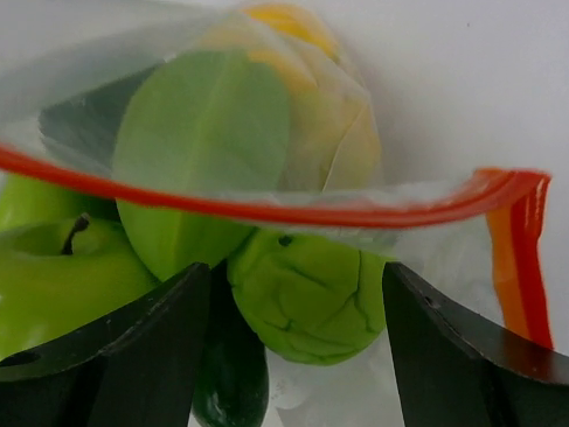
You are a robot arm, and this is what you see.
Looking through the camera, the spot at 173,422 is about 110mm away.
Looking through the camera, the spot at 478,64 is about 243mm away.
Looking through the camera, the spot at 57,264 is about 167mm away.
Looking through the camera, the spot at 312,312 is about 165mm away.
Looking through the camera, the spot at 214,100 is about 161mm away.
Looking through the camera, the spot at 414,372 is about 110mm away.
